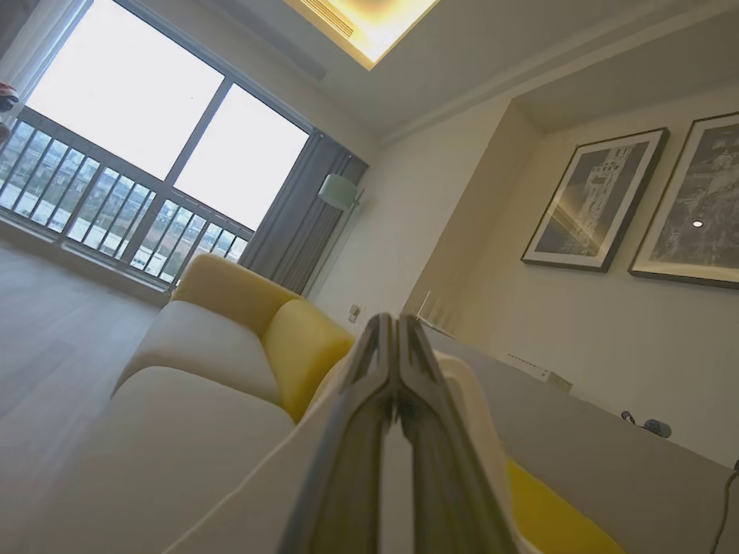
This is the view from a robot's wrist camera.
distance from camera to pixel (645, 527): 67.6 cm
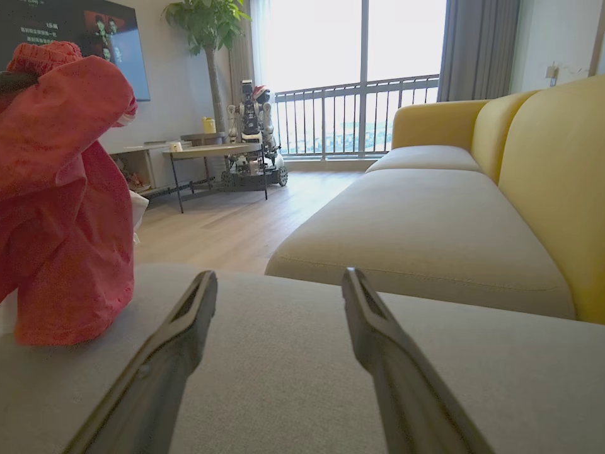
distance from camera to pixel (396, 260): 63.1 cm
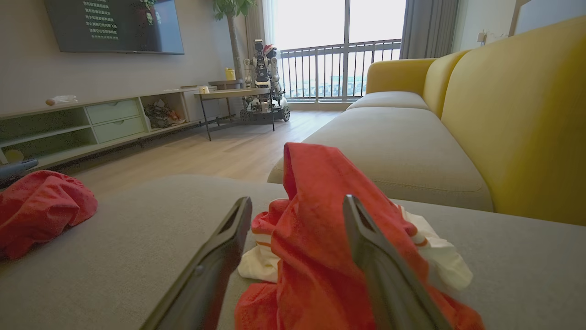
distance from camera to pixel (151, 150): 217.0 cm
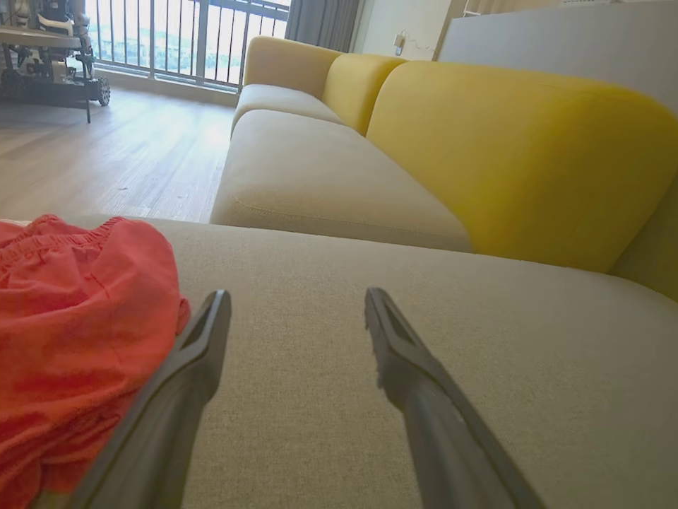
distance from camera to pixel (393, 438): 26.1 cm
